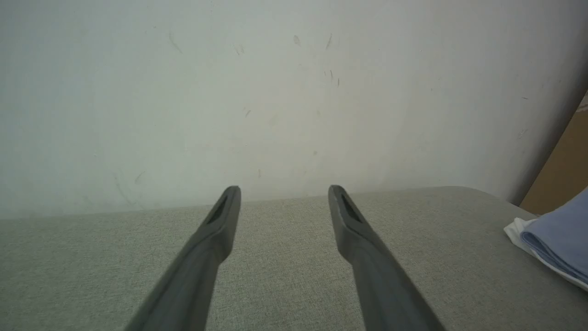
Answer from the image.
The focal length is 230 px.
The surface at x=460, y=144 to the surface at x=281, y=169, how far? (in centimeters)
53.6 centimeters
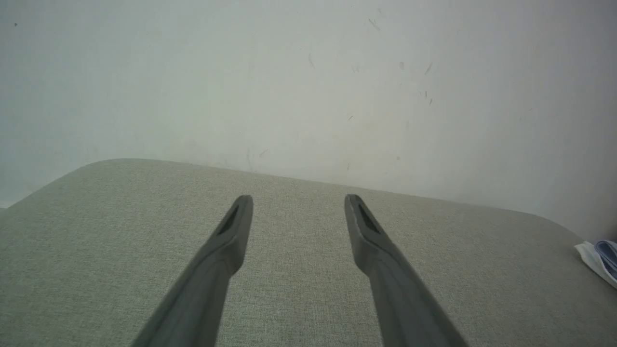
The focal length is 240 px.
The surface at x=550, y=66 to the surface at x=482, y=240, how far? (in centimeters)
48.6 centimeters
